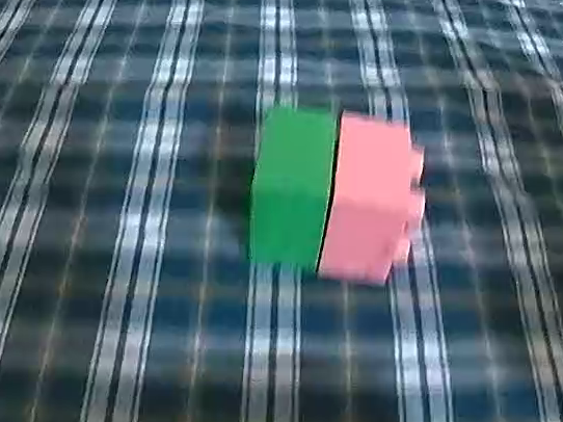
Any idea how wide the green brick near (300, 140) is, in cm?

about 1.9 cm

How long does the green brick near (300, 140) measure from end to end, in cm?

about 4.2 cm

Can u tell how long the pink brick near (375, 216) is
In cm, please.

about 4.3 cm

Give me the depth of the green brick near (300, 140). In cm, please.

about 16.0 cm

